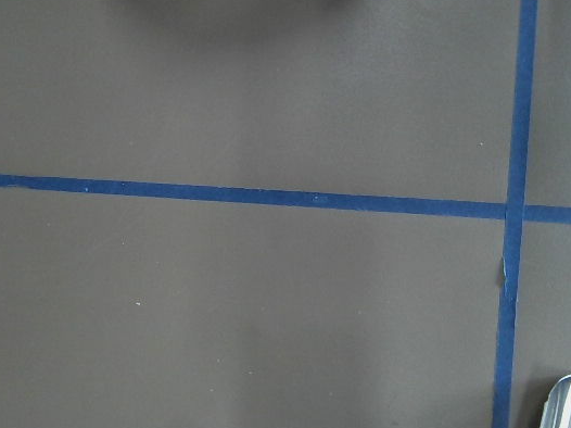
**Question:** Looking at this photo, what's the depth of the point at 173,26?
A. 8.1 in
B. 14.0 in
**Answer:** B.

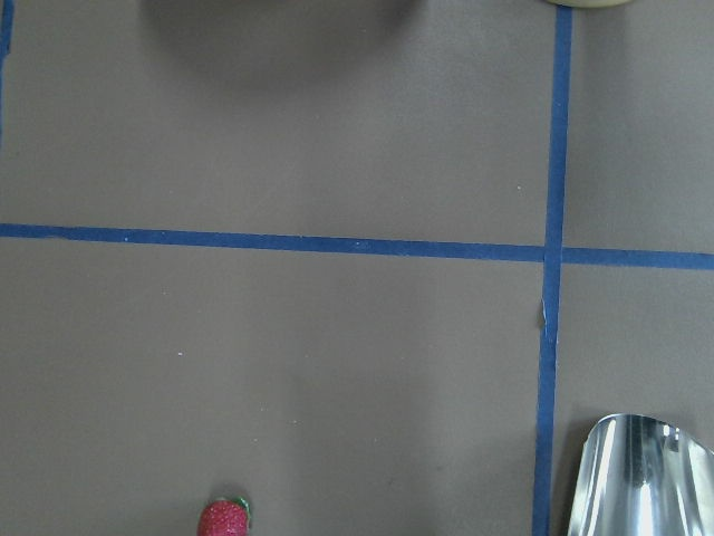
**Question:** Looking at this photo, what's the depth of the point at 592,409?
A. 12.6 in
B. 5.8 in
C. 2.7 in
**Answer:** A.

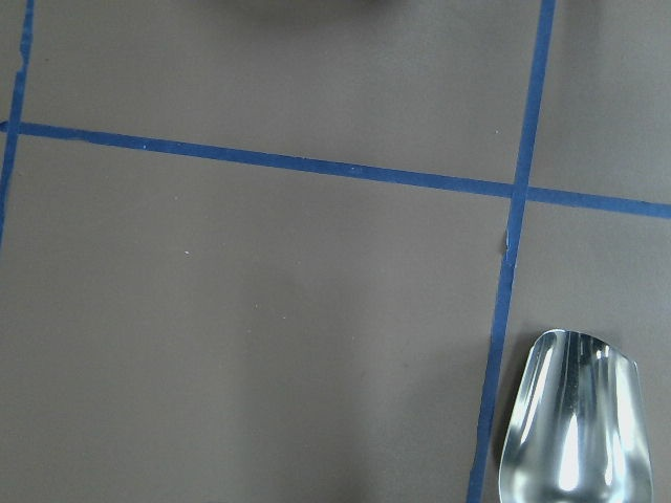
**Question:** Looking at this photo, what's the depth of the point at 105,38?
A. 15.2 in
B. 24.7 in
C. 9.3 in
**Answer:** A.

